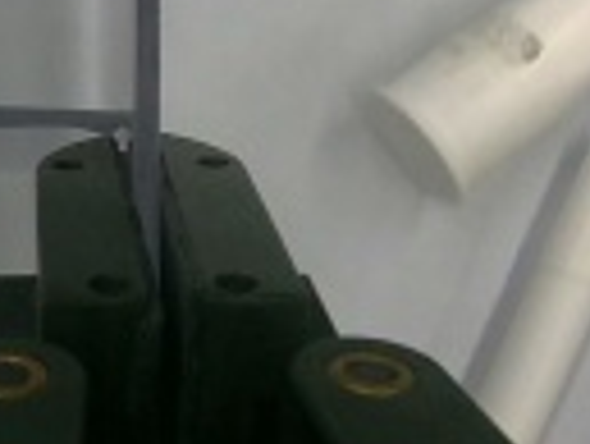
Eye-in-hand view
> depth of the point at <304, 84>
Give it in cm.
20.8 cm
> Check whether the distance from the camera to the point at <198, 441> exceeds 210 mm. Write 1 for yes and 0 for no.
0
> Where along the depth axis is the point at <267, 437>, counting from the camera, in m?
0.084 m
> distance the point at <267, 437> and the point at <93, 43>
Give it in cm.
13.7 cm
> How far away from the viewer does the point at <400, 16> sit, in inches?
8.3 in
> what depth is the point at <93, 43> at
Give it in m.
0.203 m
